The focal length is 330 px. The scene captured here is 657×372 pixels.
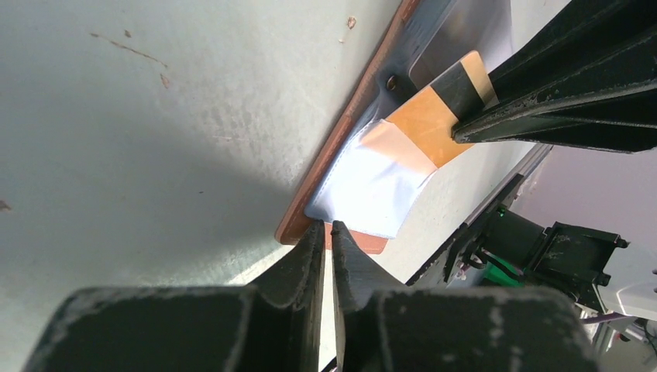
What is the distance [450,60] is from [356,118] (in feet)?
0.175

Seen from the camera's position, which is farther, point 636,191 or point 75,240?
point 636,191

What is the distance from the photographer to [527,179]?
564 millimetres

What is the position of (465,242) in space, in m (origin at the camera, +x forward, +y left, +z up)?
(0.393, -0.160, -0.066)

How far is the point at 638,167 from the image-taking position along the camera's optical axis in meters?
0.556

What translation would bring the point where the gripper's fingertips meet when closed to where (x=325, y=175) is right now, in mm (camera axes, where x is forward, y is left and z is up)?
(-12, 1, 23)

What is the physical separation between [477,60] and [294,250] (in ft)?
0.326

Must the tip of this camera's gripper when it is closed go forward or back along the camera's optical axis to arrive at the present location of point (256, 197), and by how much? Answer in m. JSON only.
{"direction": "back", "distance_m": 0.030}

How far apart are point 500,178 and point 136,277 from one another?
42.2 centimetres

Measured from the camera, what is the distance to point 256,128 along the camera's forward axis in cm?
10.5

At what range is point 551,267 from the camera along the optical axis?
372 mm

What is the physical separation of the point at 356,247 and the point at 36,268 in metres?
0.084

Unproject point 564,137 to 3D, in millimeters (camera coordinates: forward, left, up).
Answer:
(152, -108, 23)

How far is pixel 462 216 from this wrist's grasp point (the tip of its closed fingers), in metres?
0.260

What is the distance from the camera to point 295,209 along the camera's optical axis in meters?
0.135

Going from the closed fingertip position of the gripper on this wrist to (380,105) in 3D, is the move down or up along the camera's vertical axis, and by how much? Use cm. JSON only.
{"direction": "up", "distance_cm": 5.1}

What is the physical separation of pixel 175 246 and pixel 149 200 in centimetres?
2.0

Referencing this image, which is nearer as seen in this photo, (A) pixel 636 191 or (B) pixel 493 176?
(B) pixel 493 176

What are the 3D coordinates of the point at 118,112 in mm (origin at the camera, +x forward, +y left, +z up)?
(75, 48, 17)

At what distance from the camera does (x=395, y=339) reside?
31mm

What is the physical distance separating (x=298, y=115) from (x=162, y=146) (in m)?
0.046

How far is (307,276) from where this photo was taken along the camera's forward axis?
3.36 inches

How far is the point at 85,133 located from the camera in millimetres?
72

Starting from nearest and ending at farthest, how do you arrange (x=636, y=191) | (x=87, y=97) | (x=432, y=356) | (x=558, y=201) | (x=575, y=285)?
1. (x=432, y=356)
2. (x=87, y=97)
3. (x=575, y=285)
4. (x=636, y=191)
5. (x=558, y=201)

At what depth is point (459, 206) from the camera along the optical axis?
0.337 meters

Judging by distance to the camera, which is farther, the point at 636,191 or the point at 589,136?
the point at 636,191

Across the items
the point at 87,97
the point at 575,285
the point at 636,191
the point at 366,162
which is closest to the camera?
the point at 87,97
